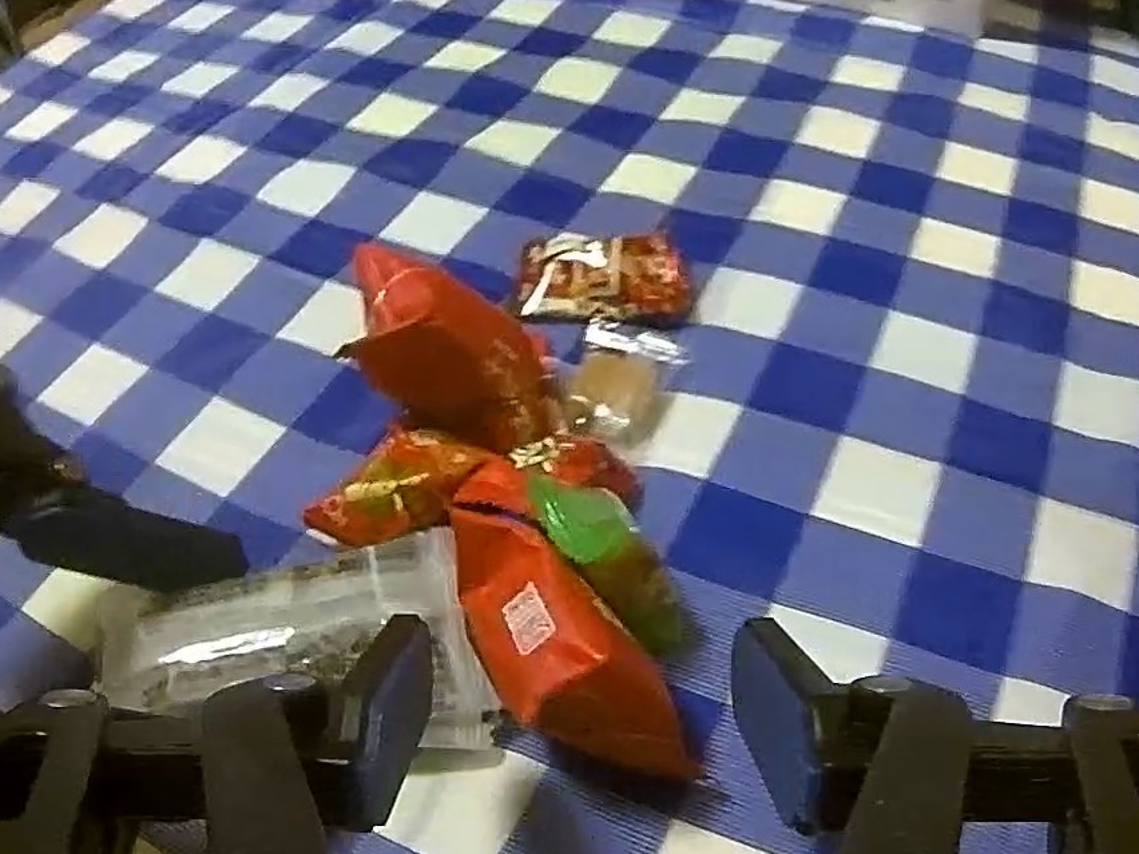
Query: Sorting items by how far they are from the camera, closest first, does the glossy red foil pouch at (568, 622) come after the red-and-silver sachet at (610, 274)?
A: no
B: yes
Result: A
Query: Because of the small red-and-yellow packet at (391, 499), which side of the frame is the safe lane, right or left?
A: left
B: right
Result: B
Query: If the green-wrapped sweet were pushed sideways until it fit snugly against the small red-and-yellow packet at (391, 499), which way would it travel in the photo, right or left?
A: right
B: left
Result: B
